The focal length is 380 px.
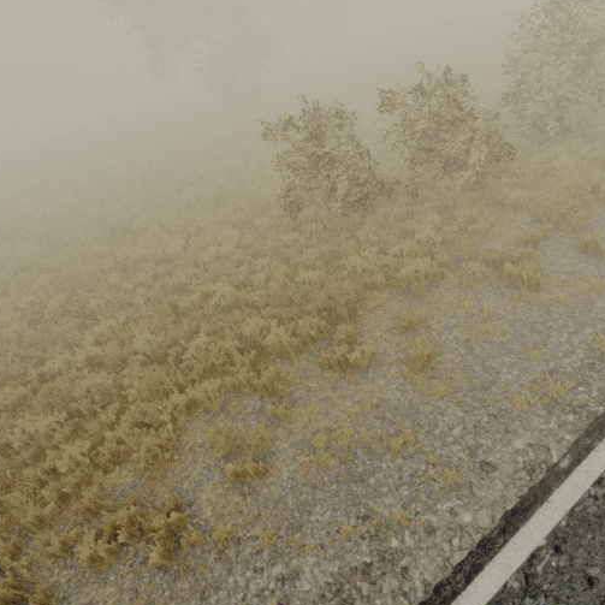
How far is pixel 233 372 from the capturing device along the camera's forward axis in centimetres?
636

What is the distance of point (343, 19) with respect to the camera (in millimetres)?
33685

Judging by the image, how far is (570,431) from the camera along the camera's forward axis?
14.8ft

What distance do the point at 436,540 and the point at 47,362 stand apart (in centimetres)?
745

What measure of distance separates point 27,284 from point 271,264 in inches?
288

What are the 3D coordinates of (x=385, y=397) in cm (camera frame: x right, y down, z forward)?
(112, 128, 541)

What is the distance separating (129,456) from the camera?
5.73 m

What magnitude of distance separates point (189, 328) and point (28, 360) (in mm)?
3230

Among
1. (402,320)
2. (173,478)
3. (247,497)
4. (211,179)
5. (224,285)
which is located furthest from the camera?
(211,179)

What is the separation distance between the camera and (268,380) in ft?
19.1

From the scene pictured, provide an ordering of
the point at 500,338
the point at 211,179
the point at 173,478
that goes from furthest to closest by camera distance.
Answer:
the point at 211,179, the point at 500,338, the point at 173,478

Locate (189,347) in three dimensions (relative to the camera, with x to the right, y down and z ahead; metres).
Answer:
(-1.95, 0.74, 6.60)

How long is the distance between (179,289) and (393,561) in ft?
22.5

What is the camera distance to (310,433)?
524 cm

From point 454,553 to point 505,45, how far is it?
25760mm

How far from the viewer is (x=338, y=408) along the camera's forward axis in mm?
5440

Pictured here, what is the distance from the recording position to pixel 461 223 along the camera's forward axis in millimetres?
8197

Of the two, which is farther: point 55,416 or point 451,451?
point 55,416

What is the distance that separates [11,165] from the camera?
1103 inches

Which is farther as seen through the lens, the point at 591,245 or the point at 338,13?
the point at 338,13

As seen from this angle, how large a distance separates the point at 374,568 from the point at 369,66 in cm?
2867

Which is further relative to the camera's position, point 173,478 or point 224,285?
point 224,285
